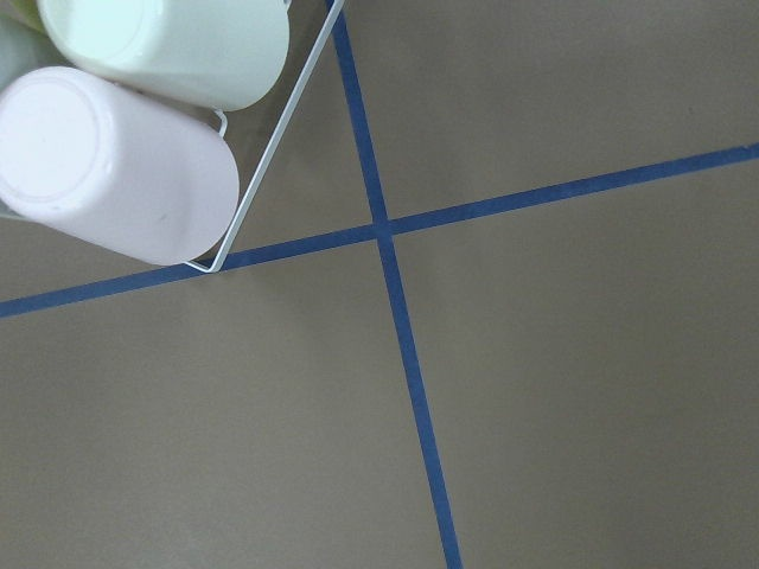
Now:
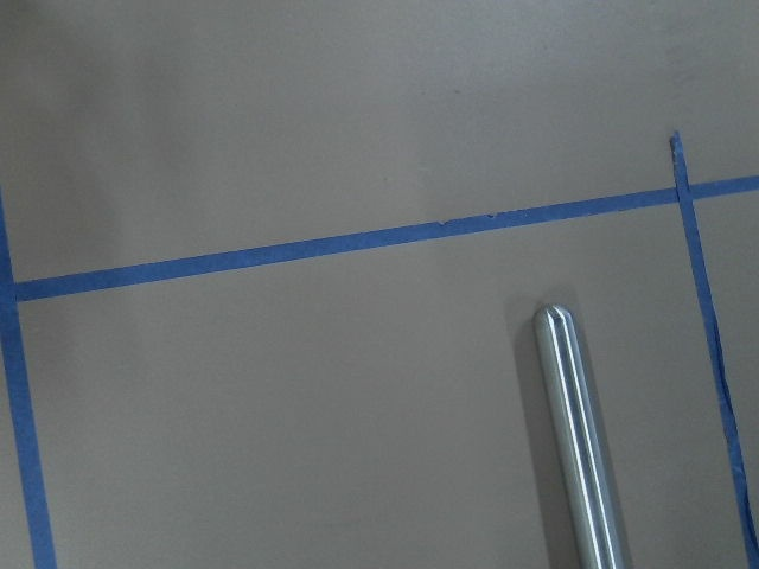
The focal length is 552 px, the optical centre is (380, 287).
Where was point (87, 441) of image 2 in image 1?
[451, 343]
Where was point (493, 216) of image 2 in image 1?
out of view
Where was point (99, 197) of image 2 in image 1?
[447, 146]
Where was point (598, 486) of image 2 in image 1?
out of view
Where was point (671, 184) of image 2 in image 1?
out of view
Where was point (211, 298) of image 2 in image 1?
[541, 225]
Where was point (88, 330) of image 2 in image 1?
[446, 255]
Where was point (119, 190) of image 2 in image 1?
[462, 138]
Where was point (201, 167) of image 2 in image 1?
[526, 113]
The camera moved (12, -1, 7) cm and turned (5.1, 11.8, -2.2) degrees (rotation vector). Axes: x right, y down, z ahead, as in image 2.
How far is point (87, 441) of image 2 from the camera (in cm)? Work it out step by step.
Same point in image 1: (451, 343)
Lens distortion: small
With the camera's turn undone = (451, 343) rotated by (-5.1, -11.8, 2.2) degrees = (334, 394)
Parallax in x = 334 - 87 = 247 px
Pixels from centre = 334 - 380 = -46 px
Depth = (focal length * move right - pixels from centre * move ahead) / parallax = (552 * 12 - (-46) * 7) / 247 = (6624 - (-322)) / 247 = 6946 / 247 = 28.1 cm
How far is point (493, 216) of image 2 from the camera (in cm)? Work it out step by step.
Same point in image 1: out of view, so can't triangulate
Depth by eye ≈ 33.4 cm
